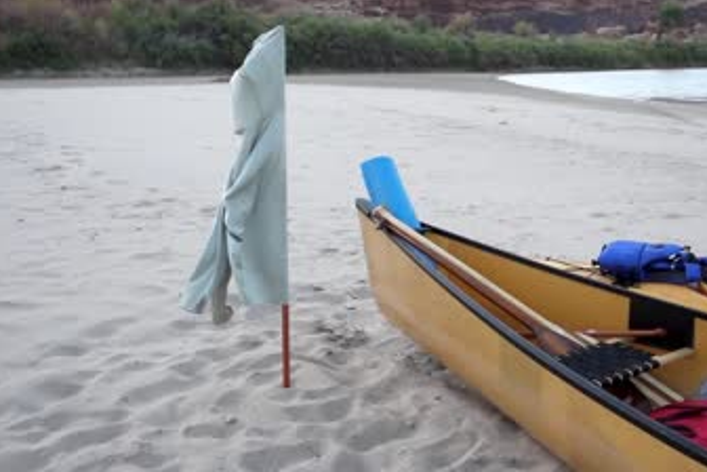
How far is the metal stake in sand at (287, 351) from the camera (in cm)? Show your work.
Endpoints: (284, 303), (287, 388)
Physical size: about 34.7 cm
Size in pixels = sqrt((287 - 284)^2 + (388 - 303)^2) = 85 px
Focal length: about 770 px
Distance = focal length * physical size / size in pixels = 770 * 34.7 / 85 = 314.3 cm
